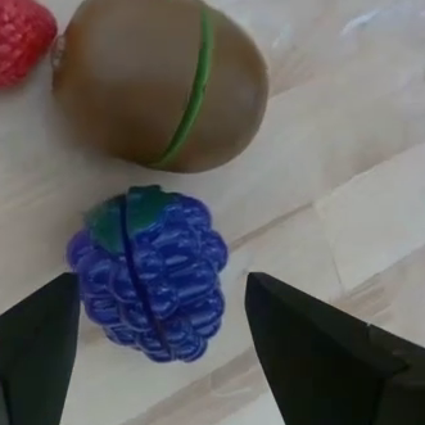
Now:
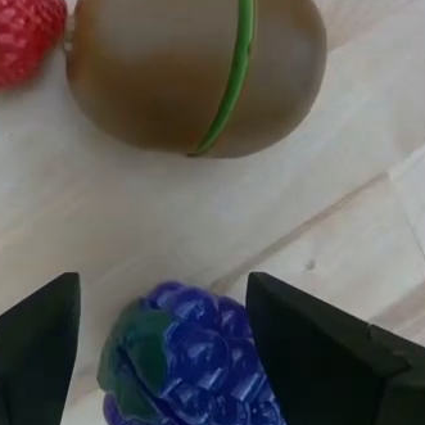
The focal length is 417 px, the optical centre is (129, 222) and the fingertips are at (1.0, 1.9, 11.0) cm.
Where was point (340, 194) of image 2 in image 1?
[273, 216]
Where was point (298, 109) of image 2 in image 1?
[241, 140]
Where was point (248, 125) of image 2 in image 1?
[200, 147]
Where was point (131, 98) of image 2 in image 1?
[106, 112]
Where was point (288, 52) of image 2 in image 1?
[236, 91]
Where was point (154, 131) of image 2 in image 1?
[122, 142]
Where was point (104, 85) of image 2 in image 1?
[84, 98]
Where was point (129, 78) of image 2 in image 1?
[105, 97]
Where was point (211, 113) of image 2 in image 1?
[170, 133]
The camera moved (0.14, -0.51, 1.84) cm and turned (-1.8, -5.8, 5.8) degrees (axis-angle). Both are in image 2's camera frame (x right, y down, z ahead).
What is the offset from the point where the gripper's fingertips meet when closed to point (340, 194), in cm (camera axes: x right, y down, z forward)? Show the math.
Same point in image 1: (273, 216)
Lens distortion: small
With the camera's turn undone = (273, 216) rotated by (1.8, 5.8, -5.8) degrees = (320, 185)
Shift in x = 320 - 340 = -20 px
Pixels from centre = 320 - 129 = 191 px
Depth = (focal length × move right - pixels from centre × move ahead) / shift = (417 × 0.14 - 191 × 1.84) / (-20) = (58.38 - 351.44) / (-20) = -293.06 / (-20) = 14.7 cm
Right of the camera = (x - centre x) × depth / focal length = (340 - 129) × 14.7 / 417 = 7.4 cm
Down from the camera = (y - centre y) × depth / focal length = (194 - 222) × 14.7 / 417 = -1.0 cm
Offset = (right, down, depth) - fingertips = (7.4, -1.0, 14.7) - (1.0, 1.9, 11.0) = (6.4, -2.9, 3.7) cm
Would the fingertips close on that exact spot? no
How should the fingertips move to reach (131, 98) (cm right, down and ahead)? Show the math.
Same point in image 1: (106, 112)
Lens distortion: small
With the camera's turn undone = (106, 112) rotated by (1.8, 5.8, -5.8) degrees = (136, 99)
Shift in x = 136 - 131 = 5 px, too small to triangulate
Depth by eye ≈ 9.3 cm
Right of the camera = (x - centre x) × depth / focal length = (131 - 129) × 9.3 / 417 = 0.0 cm
Down from the camera = (y - centre y) × depth / focal length = (98 - 222) × 9.3 / 417 = -2.8 cm
Offset = (right, down, depth) - fingertips = (0.0, -2.8, 9.3) - (1.0, 1.9, 11.0) = (-1.0, -4.7, -1.7) cm
Would the fingertips close on that exact spot? no
